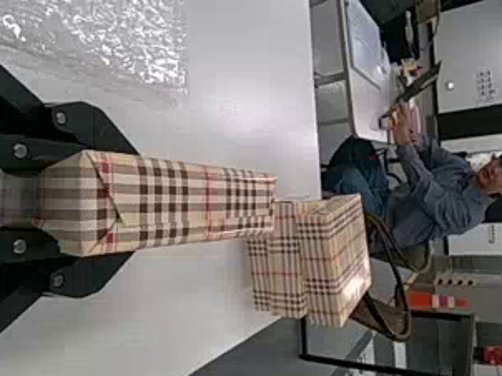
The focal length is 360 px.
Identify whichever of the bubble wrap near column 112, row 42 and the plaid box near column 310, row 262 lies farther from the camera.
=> The plaid box
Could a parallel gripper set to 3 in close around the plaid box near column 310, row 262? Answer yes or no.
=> No
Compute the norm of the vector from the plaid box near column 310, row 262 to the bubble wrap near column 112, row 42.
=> 220 mm
